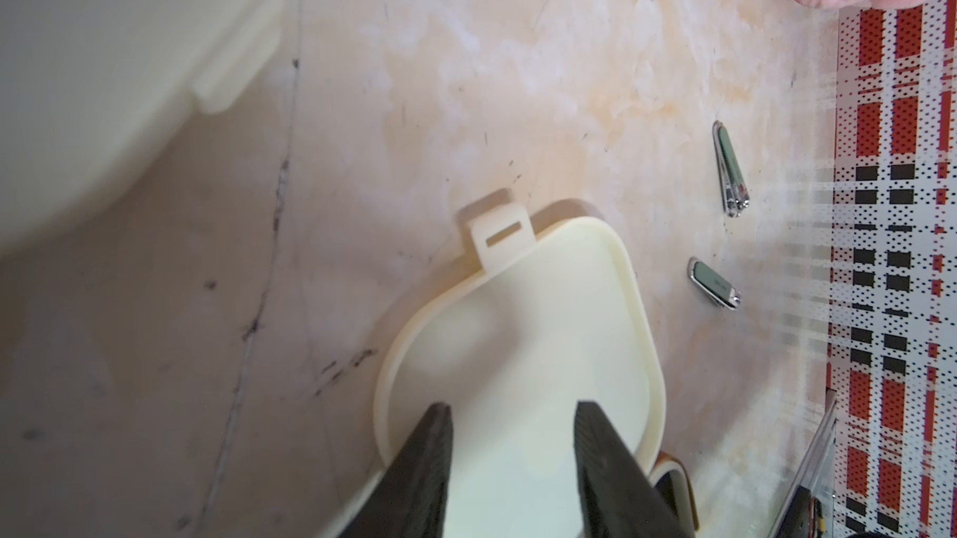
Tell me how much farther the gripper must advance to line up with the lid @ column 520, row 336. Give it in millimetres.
23
